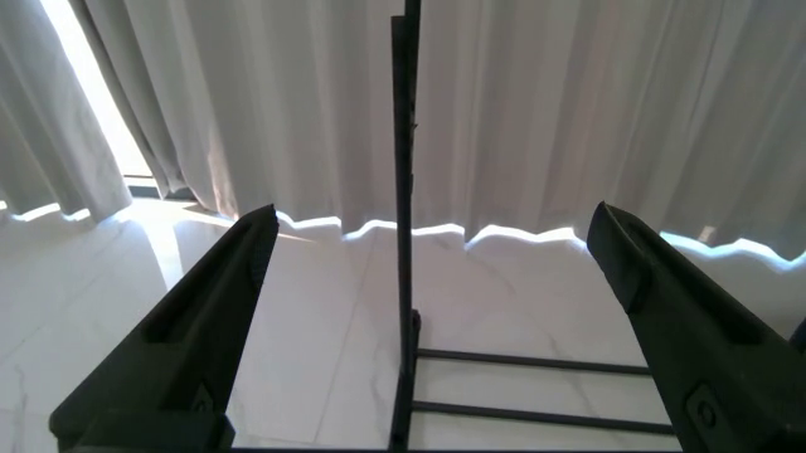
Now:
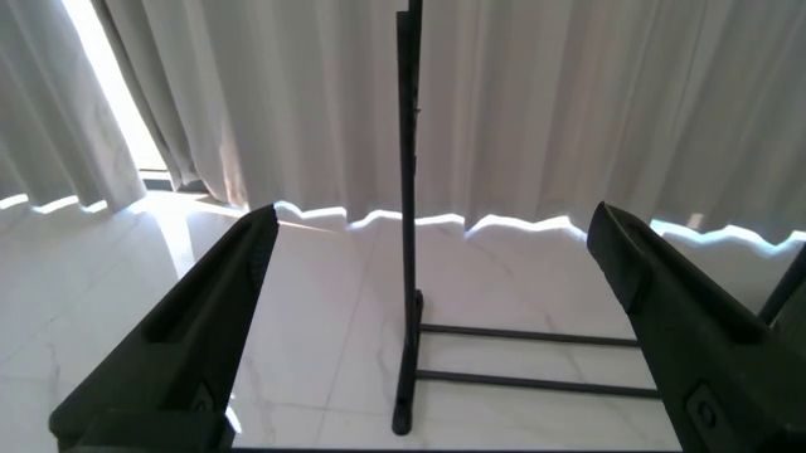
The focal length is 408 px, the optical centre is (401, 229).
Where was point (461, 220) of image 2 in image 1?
[461, 231]
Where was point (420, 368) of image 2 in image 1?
[416, 398]
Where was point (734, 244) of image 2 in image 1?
[746, 259]
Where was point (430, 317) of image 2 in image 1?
[427, 340]
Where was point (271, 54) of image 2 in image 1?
[260, 57]
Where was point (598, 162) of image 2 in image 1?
[606, 173]
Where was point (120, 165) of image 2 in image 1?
[104, 171]
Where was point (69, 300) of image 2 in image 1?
[45, 318]
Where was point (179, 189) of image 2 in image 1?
[166, 196]
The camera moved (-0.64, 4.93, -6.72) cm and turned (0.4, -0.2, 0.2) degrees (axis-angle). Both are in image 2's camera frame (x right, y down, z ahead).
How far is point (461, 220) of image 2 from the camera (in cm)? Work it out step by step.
Match in image 1: (461, 231)
Lens distortion: small
Corrected for the turn = (461, 231) rotated by (-0.4, 0.2, -0.2) degrees = (462, 234)
Disparity in y = 234 - 220 = 14 px
Pixels from centre = 234 - 229 = 5 px
Depth = (focal length * move down - pixels from centre * move ahead) / disparity = (408 * 4.93 - 5 * (-6.72)) / 14 = (2011.44 - (-33.6)) / 14 = 2045.04 / 14 = 146.1 cm
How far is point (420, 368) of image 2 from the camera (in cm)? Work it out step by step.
Match in image 1: (416, 398)
Lens distortion: small
Corrected for the turn = (416, 398) rotated by (-0.4, 0.2, -0.2) degrees = (418, 401)
Disparity in y = 401 - 368 = 33 px
Pixels from centre = 401 - 229 = 172 px
Depth = (focal length * move down - pixels from centre * move ahead) / disparity = (408 * 4.93 - 172 * (-6.72)) / 33 = (2011.44 - (-1155.84)) / 33 = 3167.28 / 33 = 96.0 cm
